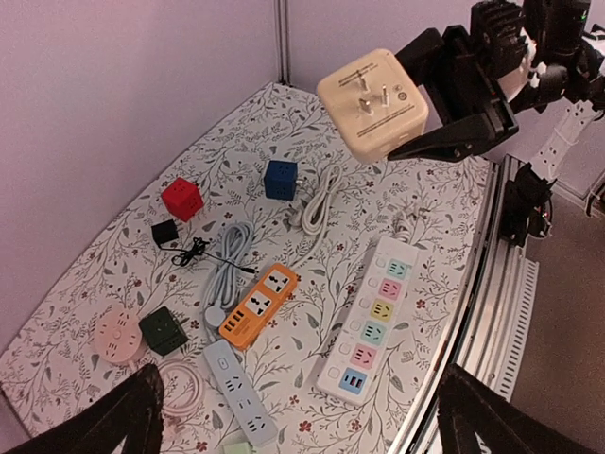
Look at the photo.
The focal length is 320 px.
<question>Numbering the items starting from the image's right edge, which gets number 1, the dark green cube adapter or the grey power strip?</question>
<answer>The grey power strip</answer>
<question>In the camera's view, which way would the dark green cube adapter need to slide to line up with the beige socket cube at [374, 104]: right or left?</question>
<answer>Right</answer>
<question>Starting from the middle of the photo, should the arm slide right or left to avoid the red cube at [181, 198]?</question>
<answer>Right</answer>
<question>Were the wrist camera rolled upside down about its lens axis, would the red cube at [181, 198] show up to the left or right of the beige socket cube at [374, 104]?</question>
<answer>Right</answer>
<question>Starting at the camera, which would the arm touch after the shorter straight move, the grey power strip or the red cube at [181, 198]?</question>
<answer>The grey power strip</answer>
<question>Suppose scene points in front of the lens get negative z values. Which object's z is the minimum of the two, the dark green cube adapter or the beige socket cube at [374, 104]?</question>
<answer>The dark green cube adapter</answer>
